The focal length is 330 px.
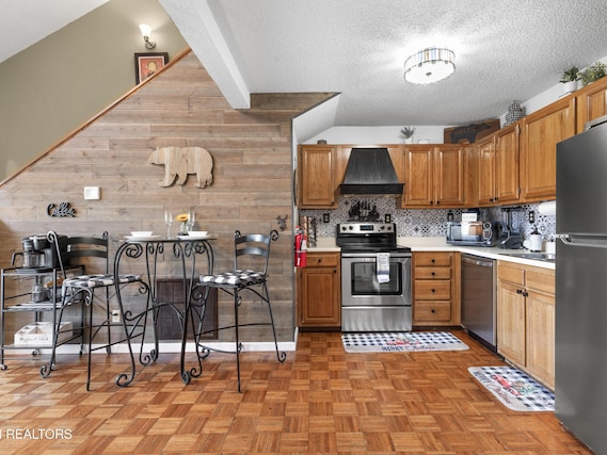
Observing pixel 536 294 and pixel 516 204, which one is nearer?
pixel 536 294

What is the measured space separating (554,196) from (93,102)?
523cm

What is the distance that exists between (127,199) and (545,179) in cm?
355

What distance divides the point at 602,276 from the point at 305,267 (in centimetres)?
248

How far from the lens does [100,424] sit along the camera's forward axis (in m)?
1.91

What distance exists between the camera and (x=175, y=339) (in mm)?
2997

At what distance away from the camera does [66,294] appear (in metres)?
2.60

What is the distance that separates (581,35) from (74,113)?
5276 mm

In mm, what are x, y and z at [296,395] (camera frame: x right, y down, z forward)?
(-46, 1117, 2164)

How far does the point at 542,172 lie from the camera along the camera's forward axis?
2564mm

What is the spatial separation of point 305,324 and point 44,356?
2355mm

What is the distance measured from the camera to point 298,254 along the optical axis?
3097 mm

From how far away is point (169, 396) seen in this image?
7.22 feet

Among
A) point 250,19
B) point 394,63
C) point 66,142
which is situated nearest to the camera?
point 250,19

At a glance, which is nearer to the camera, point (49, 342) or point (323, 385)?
point (323, 385)

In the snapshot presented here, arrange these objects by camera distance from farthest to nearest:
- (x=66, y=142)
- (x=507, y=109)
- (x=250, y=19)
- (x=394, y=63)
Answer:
(x=507, y=109), (x=66, y=142), (x=394, y=63), (x=250, y=19)

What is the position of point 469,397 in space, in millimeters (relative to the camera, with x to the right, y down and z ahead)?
(1083, 1108, 2073)

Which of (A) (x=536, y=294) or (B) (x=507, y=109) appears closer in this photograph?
(A) (x=536, y=294)

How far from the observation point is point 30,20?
156 inches

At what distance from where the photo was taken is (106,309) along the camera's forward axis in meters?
3.00

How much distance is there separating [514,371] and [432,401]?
0.90 meters

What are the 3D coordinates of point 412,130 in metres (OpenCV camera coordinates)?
(1.33, -1.19, 3.93)

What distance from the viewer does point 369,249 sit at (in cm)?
351
